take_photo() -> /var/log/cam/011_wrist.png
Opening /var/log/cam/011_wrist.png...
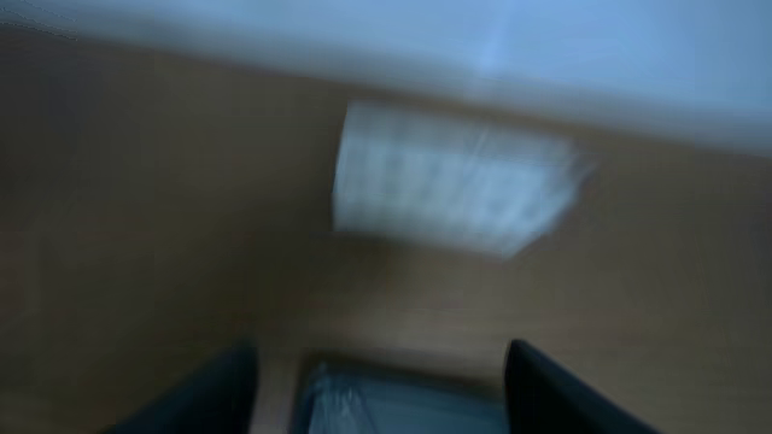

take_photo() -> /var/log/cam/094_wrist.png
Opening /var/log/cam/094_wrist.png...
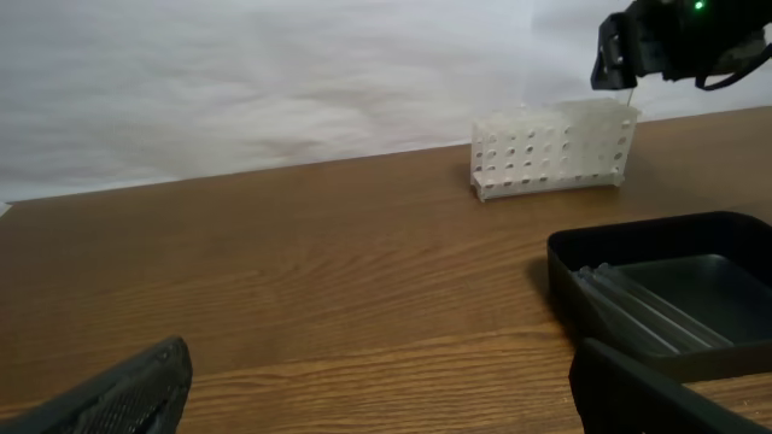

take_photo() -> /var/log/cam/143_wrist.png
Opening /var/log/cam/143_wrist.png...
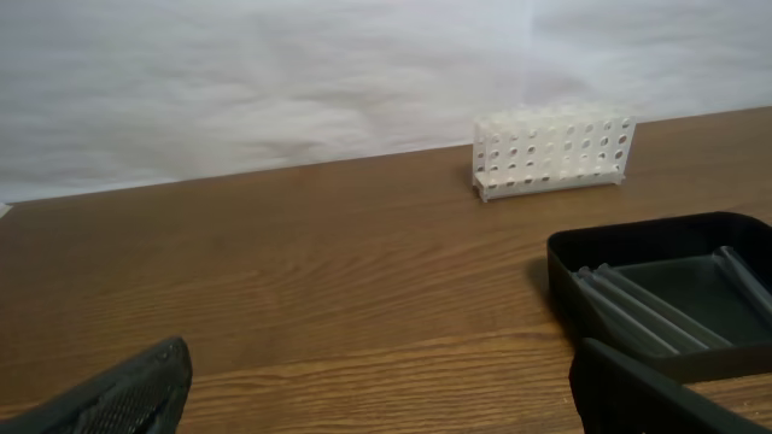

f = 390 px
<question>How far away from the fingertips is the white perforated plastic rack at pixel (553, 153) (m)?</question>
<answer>0.428 m</answer>
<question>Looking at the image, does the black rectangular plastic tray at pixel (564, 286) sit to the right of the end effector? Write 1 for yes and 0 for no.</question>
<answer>1</answer>
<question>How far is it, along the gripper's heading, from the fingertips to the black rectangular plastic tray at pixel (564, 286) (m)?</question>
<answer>0.185 m</answer>
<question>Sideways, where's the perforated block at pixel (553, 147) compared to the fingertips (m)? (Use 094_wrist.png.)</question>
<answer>0.193 m right</answer>
